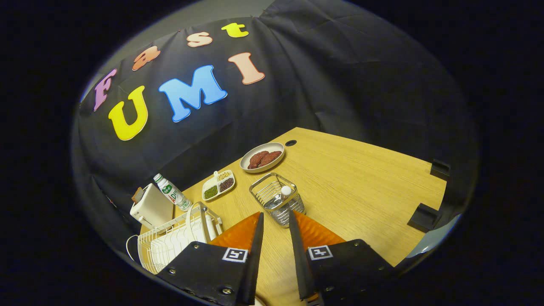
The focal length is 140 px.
Operator: Estimate how far the point at (352, 129) lies from the point at (269, 249) in the physical scene. (Unit: cm) Digits only.
Robot: 84.2
Operator: Estimate how far from the lens the point at (315, 135) is. (Unit: cm) Digits only.
Robot: 64.2
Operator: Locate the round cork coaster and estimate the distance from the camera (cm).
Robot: no round cork coaster visible
Operator: How far away does the table at (361, 187) sit from the point where this was shot? (Unit: cm) Digits only.
Robot: 27.3
